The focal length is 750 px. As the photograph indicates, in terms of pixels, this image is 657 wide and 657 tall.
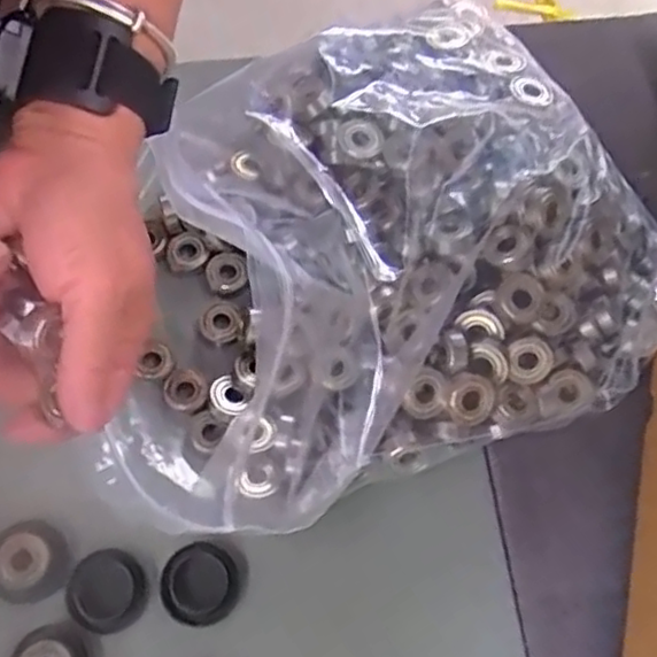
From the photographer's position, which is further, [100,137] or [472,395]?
[472,395]

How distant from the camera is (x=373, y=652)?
1.049 ft

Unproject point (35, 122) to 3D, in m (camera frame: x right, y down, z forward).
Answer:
(-0.109, -0.076, 0.275)

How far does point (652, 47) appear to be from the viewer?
436 mm

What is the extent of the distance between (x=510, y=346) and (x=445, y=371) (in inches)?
1.20

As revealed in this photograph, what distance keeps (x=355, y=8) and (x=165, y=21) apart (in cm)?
120.8

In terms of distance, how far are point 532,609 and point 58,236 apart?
0.240 m

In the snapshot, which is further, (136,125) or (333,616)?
(333,616)

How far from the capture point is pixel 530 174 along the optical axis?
31.9 centimetres

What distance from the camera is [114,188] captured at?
0.275 metres

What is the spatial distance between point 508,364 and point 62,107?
20.3cm

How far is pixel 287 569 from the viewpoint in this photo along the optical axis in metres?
0.328

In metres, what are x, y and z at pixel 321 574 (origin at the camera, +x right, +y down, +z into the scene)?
(-0.003, 0.107, 0.330)

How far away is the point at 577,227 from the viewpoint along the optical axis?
1.068ft

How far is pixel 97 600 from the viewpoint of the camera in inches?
12.31

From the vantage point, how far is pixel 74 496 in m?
0.327

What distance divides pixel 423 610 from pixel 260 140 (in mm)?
228

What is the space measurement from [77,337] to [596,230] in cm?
22.3

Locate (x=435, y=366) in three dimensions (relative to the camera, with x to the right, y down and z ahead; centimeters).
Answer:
(4.5, 1.6, 31.6)

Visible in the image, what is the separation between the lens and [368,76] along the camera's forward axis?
0.320 metres

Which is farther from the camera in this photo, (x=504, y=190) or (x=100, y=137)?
(x=504, y=190)
